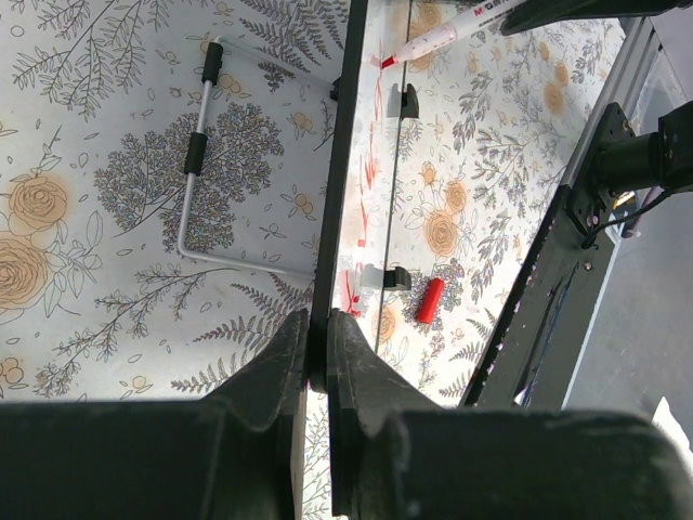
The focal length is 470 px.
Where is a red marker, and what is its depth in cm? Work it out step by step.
Pixel: (434, 289)
Opposite edges: (423, 322), (437, 279)
Size in the image = sqrt((437 - 423)^2 + (322 - 279)^2) = 45 px
Actual size ≈ 4.0 cm
Distance from the camera = focal length * actual size / size in the image = 470 * 4.0 / 45 = 41.8 cm
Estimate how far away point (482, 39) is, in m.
0.476
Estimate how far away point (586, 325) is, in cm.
54.1
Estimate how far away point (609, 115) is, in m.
0.595
